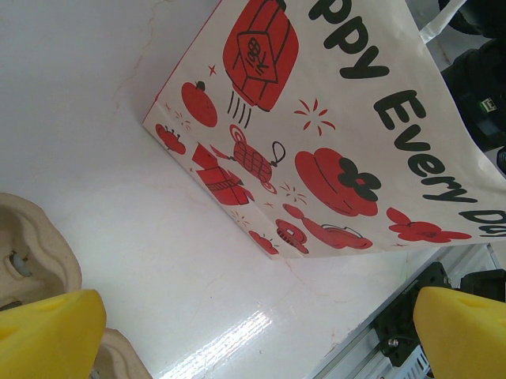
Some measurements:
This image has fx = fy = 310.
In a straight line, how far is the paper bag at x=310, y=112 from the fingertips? Something like 0.11 m.
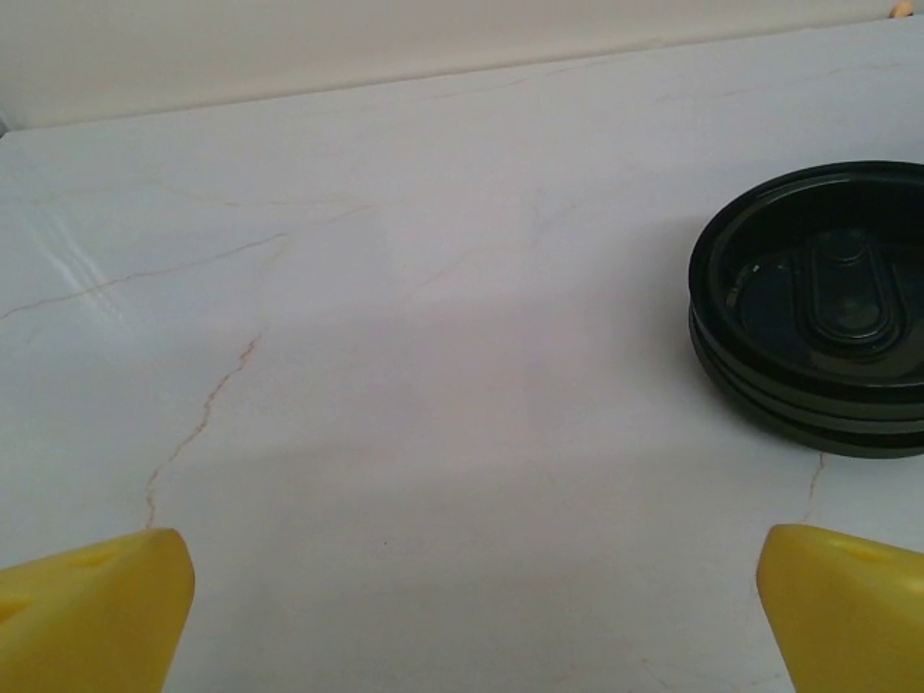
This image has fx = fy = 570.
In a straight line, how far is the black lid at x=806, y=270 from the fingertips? Something like 0.15 m.
